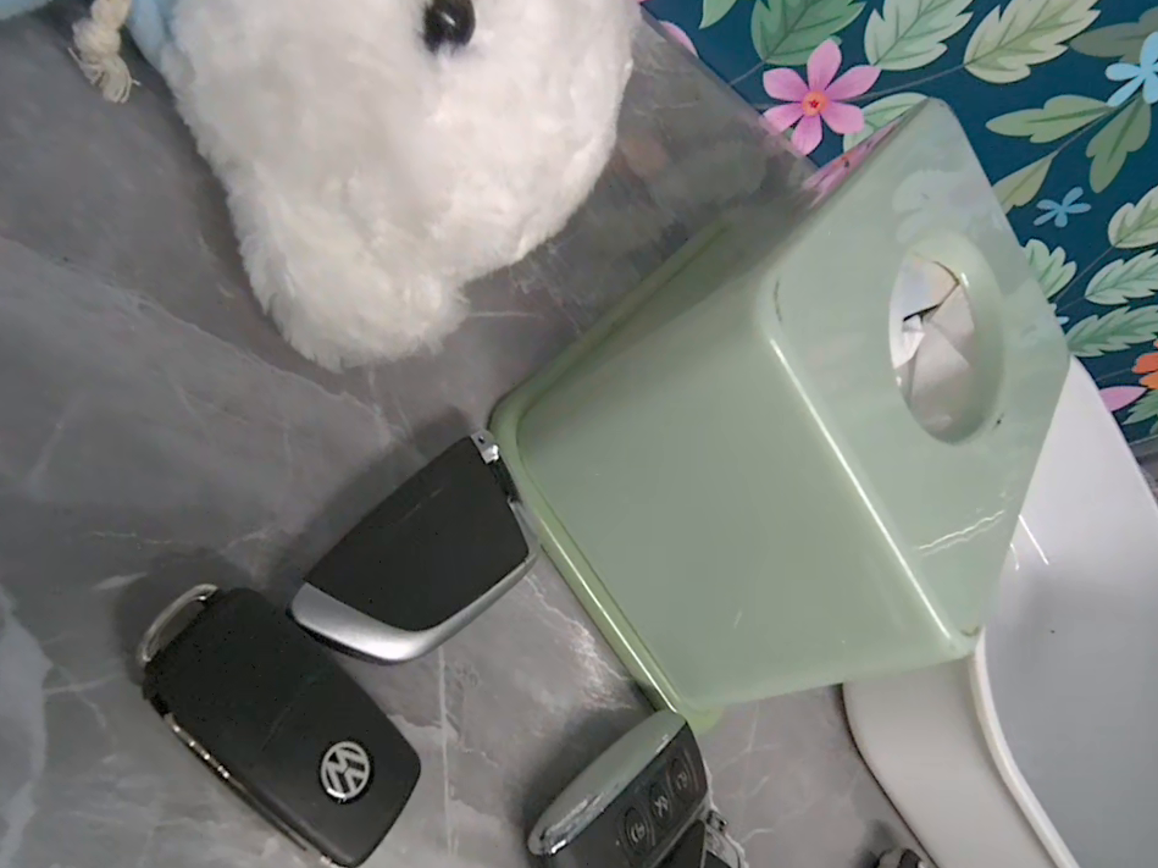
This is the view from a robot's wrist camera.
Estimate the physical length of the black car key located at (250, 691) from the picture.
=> Approximately 6.8 centimetres.
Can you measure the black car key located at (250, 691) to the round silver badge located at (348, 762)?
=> Approximately 2.7 centimetres.
